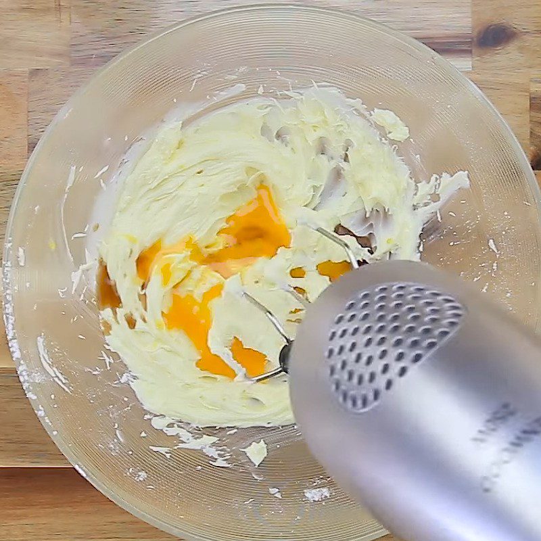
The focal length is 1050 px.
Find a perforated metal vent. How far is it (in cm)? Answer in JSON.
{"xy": [386, 339], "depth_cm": 37.9}
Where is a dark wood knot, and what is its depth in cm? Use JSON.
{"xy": [496, 35], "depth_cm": 56.4}
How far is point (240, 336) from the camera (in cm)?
56.8
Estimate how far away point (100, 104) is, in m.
0.522
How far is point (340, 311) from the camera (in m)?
0.393
